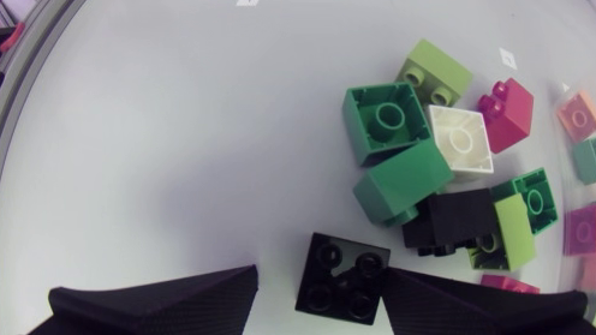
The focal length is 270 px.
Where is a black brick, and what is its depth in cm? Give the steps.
Location: (343, 279)
Opposite edges: (302, 270), (381, 289)
Span in pixels = √((381 - 302)² + (289 - 270)²) = 81 px
Real span ≈ 3.1 cm
Distance = focal length · real span / span in pixels = 270 · 3.1 / 81 = 10.3 cm
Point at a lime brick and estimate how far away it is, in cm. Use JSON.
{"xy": [436, 71], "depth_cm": 10.8}
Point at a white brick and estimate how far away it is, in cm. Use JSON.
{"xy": [459, 136], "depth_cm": 11.4}
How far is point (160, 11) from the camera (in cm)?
14.2
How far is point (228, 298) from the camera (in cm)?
8.5
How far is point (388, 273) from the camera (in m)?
0.099
